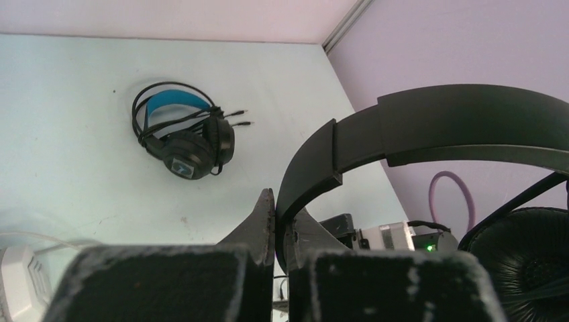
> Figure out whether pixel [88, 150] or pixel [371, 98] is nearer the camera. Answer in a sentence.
The closer one is pixel [88, 150].
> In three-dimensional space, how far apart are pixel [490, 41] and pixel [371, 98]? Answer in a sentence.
That's roughly 346 mm.
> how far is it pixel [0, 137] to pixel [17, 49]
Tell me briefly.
About 182 mm apart.
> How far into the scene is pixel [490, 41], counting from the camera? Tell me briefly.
Somewhere near 640 mm.
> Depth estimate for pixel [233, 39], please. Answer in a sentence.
Its depth is about 792 mm.
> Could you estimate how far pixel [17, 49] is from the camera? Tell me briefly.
532 mm, roughly.
